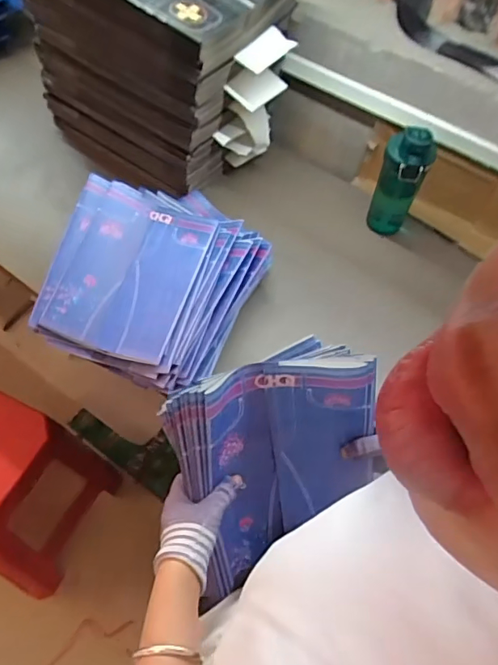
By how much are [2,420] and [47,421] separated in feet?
0.298

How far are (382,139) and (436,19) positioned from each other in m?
0.227

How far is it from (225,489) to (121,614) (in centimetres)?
101.9

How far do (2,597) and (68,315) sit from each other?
992 mm

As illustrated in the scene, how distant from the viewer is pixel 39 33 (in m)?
1.002

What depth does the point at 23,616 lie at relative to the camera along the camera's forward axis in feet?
4.252

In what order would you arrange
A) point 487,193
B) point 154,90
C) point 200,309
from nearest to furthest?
point 200,309
point 154,90
point 487,193

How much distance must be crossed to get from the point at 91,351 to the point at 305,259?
40.7 cm

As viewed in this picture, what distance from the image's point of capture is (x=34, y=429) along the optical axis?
105.8 cm

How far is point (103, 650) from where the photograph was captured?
4.139ft

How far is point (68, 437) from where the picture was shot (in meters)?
1.155

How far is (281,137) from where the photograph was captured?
1.338 m

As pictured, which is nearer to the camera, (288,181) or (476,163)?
(476,163)

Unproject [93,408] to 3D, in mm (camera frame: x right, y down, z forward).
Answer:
(-497, 244, 1590)

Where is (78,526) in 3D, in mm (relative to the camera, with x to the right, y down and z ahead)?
(-475, 541, 1390)

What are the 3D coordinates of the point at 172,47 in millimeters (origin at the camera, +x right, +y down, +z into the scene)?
(-121, -451, 787)

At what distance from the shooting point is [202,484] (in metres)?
0.525

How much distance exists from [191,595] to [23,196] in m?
0.908

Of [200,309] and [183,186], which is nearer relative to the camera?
[200,309]

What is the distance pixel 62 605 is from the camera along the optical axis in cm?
129.4

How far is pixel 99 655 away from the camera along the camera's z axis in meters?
1.255

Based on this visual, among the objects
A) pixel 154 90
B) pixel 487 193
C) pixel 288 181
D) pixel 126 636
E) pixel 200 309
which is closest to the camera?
pixel 200 309

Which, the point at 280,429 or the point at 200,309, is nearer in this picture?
the point at 280,429
